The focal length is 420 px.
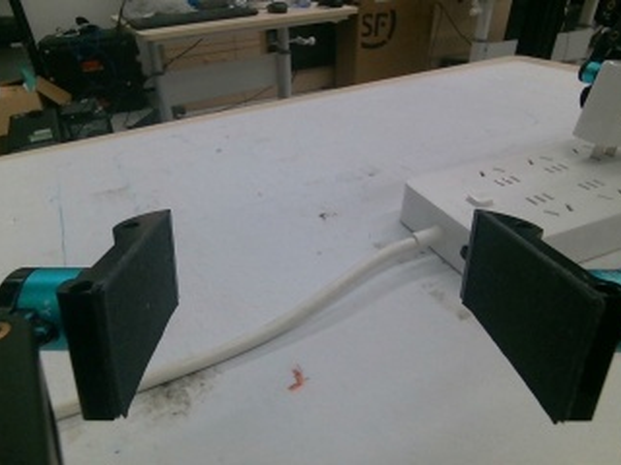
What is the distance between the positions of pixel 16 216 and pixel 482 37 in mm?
2409

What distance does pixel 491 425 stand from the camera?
17.1cm

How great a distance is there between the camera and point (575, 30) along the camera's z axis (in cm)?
237.9

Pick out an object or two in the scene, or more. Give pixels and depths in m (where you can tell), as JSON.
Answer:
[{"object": "strip", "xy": [573, 194], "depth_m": 0.261}, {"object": "charger", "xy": [616, 109], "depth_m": 0.277}, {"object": "cable", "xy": [290, 322]}]

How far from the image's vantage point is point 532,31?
4.520ft

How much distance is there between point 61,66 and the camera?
231.0 centimetres

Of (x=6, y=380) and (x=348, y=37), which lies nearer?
(x=6, y=380)

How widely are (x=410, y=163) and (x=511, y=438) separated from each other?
24.6 cm

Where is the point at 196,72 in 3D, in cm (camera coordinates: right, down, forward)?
(-52.1, -73.1, 188.8)

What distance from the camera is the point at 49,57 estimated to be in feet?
7.431

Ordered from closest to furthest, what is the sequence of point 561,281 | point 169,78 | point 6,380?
point 6,380
point 561,281
point 169,78

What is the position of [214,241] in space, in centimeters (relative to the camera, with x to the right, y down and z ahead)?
(-6.5, 0.6, 27.9)

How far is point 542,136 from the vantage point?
1.355ft

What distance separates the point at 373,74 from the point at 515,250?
9.063 feet

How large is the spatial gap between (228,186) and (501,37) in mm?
2546

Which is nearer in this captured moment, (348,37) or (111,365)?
(111,365)

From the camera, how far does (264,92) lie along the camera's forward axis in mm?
2207

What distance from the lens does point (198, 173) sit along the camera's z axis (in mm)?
364
